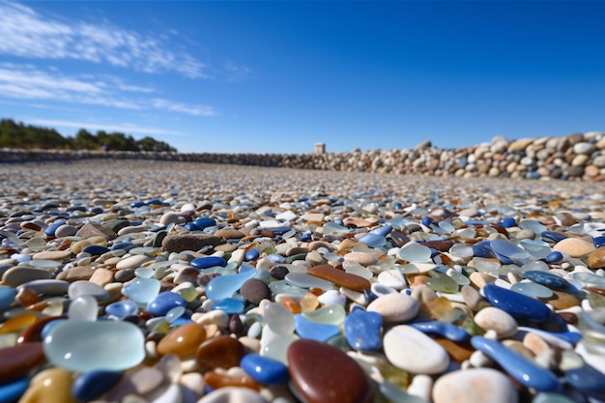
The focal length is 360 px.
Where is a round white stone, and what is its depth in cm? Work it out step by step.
Pixel: (415, 351)
Opposite edges: (384, 337), (446, 366)
Size in the image = sqrt((446 - 384)^2 + (366 - 337)^2) = 68 px
Actual size: about 2.6 cm
Depth = focal length * actual size / size in the image = 360 * 2.6 / 68 = 13.8 cm
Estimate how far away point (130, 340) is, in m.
0.133
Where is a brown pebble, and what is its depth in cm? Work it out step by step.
Pixel: (188, 242)
Opposite edges: (161, 244), (221, 240)
Size in the image = sqrt((221 - 161)^2 + (244 - 240)^2) = 60 px
Actual size: about 4.2 cm
Depth = focal length * actual size / size in the image = 360 * 4.2 / 60 = 25.2 cm
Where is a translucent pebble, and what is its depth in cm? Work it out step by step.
Pixel: (95, 345)
Opposite edges: (43, 344), (144, 346)
Size in the image = sqrt((144 - 43)^2 + (346 - 344)^2) = 101 px
Actual size: about 3.6 cm
Depth = focal length * actual size / size in the image = 360 * 3.6 / 101 = 12.8 cm
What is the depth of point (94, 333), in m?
0.132
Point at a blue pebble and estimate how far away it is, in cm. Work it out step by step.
Pixel: (518, 365)
Opposite edges: (472, 338), (561, 390)
Size in the image = sqrt((561 - 472)^2 + (390 - 338)^2) = 103 px
Actual size: about 3.5 cm
Depth = focal length * actual size / size in the image = 360 * 3.5 / 103 = 12.2 cm
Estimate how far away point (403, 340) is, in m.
0.138
